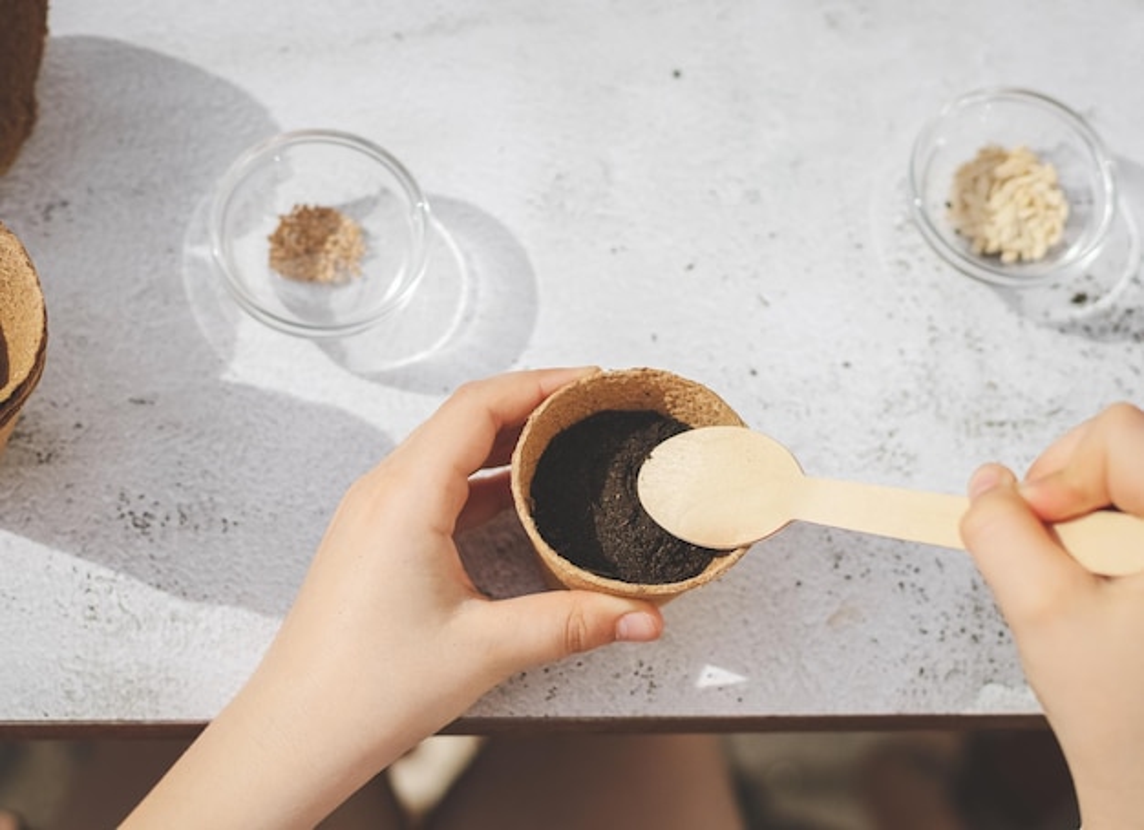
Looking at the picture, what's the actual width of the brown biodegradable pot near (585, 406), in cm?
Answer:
7.7 cm
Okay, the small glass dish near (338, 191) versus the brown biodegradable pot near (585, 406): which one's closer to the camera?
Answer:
the brown biodegradable pot
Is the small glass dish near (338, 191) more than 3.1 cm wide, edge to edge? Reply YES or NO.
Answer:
YES
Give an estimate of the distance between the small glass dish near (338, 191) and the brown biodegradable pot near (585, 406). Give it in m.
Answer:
0.149 m
